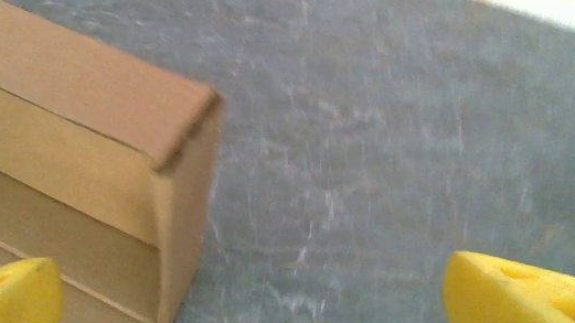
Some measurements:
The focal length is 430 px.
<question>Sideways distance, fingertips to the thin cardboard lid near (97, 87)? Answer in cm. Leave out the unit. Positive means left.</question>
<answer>5.2</answer>
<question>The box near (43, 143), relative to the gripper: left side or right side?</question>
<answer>left</answer>
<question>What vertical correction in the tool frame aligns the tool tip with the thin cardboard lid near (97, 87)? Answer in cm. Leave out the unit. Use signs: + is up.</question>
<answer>1.6</answer>
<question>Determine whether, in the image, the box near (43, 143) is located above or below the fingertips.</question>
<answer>above</answer>
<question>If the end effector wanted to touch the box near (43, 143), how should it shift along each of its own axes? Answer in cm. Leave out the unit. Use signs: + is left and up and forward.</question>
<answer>10.7, -4.0, 12.5</answer>
